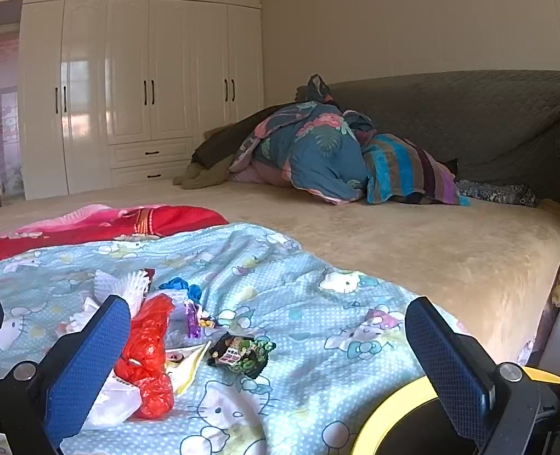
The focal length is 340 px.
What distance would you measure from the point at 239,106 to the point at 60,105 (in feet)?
5.63

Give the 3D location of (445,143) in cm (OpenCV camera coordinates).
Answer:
(85.7, -42.1, 154.8)

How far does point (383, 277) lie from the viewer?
621mm

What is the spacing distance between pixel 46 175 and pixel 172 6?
1899 millimetres

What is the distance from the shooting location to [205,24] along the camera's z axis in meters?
2.75

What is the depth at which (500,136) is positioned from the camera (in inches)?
50.64

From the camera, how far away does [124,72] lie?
245.9 centimetres

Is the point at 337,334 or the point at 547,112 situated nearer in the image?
the point at 337,334

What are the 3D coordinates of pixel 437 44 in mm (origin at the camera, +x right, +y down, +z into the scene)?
(973, -1089, 1661)

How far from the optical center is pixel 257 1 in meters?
2.98

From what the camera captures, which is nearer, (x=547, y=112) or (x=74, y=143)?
(x=547, y=112)

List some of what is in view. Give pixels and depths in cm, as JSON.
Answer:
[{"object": "grey headboard", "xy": [464, 109], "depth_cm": 144.9}, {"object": "yellow-rimmed bin", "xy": [386, 418], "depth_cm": 25.5}]

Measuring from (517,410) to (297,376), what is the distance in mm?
311

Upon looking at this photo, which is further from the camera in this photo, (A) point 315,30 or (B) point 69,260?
(A) point 315,30

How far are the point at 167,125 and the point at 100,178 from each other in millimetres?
767

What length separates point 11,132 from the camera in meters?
2.58

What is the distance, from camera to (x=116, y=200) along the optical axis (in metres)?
1.48

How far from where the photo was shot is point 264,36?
3.08 metres
